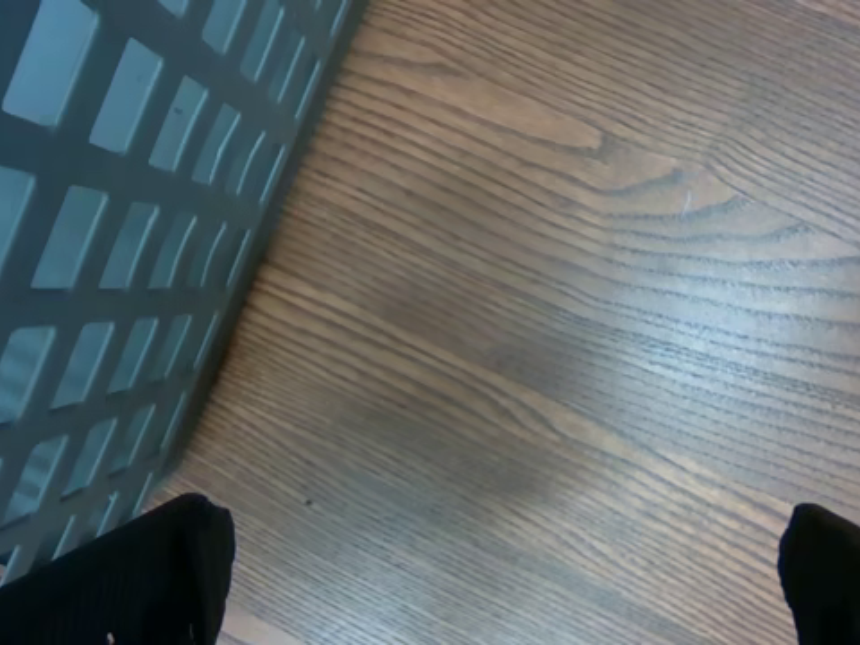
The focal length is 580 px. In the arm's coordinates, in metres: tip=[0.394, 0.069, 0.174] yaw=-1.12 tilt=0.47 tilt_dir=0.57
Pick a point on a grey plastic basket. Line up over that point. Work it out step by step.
Grey plastic basket: pixel (122, 110)
Where the gripper would land: (519, 398)
Error right in the image ≈ -0.094 m
Error up in the image ≈ 0.084 m
Image right, in the arm's axes = (cos(yaw), sin(yaw)) = (cos(-1.12), sin(-1.12)) = (0.436, -0.900)
Image up, in the arm's axes = (-sin(yaw), cos(yaw)) = (0.900, 0.436)
Move = error right × image right + error up × image up = -0.094 × (0.436, -0.900) + 0.084 × (0.900, 0.436) = (0.035, 0.121) m
Goal = tip + move = (0.394, 0.069) + (0.035, 0.121) = (0.429, 0.190) m
Length of the move = √(0.035² + 0.121²) = 0.126 m
Lined up before moving (within 0.02 m)? 0.126 ≥ 0.02, so no
